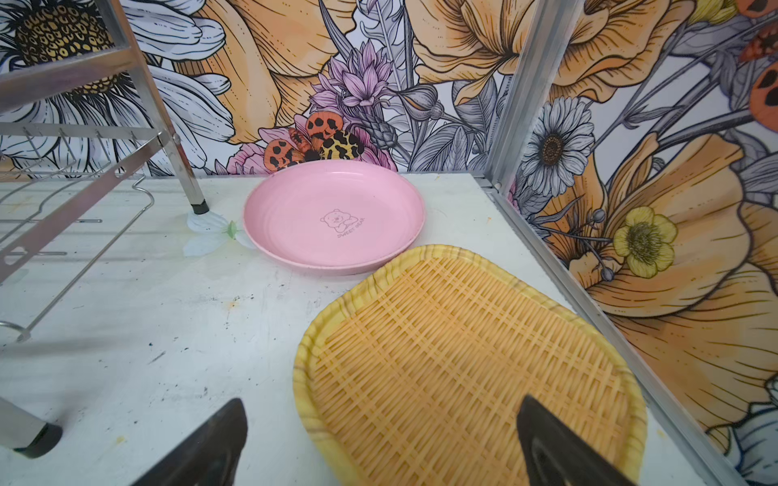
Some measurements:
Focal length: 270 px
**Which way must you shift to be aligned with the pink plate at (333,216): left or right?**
Left, as far as I can tell.

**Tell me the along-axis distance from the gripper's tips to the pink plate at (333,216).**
The pink plate at (333,216): 24.9 centimetres.

